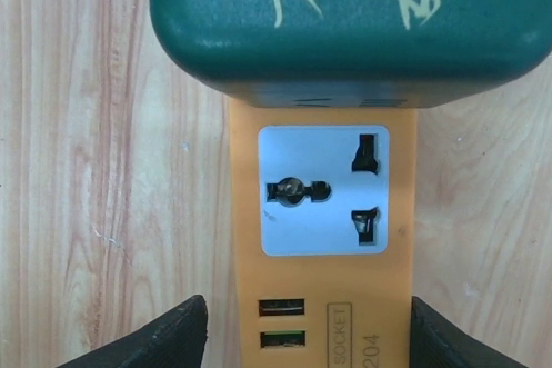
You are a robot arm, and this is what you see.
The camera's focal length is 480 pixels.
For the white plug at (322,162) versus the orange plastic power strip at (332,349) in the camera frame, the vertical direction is up.
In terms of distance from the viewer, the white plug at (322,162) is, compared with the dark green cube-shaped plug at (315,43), farther.
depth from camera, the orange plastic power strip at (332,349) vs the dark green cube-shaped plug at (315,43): farther
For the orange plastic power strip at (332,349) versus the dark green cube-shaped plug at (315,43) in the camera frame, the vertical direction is down.
